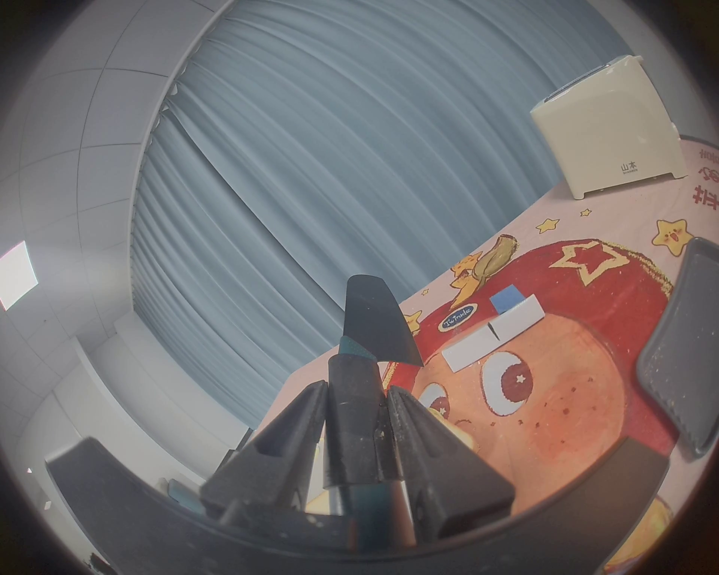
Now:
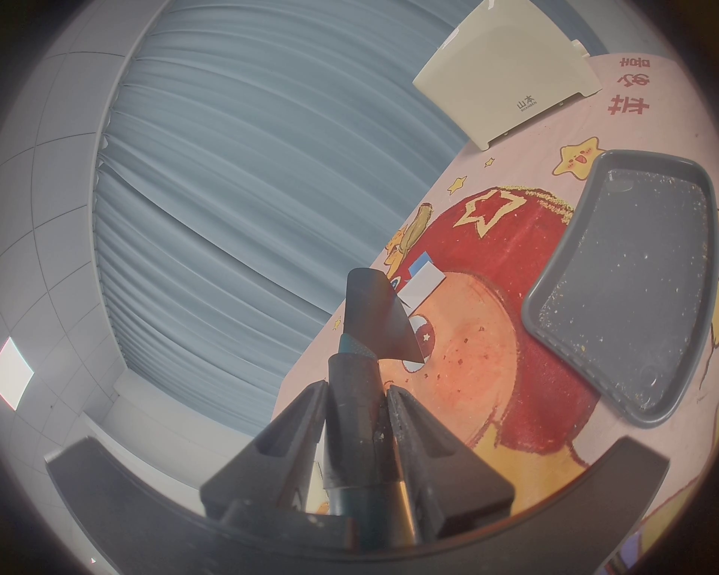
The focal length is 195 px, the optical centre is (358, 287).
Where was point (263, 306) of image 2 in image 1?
[286, 292]
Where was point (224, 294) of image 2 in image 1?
[251, 269]
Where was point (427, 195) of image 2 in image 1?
[508, 227]
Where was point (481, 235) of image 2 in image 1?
[585, 283]
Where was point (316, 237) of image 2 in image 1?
[362, 239]
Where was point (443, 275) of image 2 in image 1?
[541, 315]
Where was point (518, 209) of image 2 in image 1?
[622, 267]
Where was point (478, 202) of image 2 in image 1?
[577, 249]
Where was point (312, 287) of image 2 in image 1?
[343, 288]
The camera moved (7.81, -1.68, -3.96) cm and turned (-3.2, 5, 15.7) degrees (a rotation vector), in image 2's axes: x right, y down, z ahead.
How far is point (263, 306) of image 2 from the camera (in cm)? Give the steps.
Same point in image 1: (286, 292)
Lens distortion: small
Corrected for the turn = (286, 292) rotated by (3.2, -5, -15.7) degrees = (269, 304)
Disparity in x = 269 − 263 = 6 px, too small to triangulate
Depth ≈ 110.1 cm
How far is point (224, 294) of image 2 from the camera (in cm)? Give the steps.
Same point in image 1: (251, 269)
Lens distortion: too large to triangulate
Depth ≈ 106.8 cm
